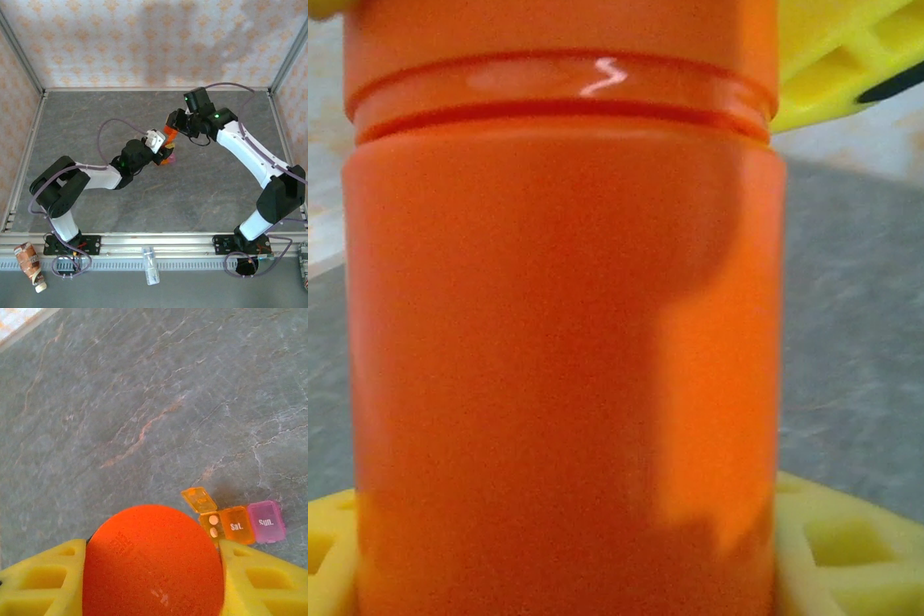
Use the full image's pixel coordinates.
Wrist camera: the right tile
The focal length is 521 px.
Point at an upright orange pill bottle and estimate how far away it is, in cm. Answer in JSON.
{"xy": [561, 352], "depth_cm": 4.8}
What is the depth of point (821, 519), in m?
0.067
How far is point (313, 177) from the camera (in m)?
0.459
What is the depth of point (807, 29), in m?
0.062
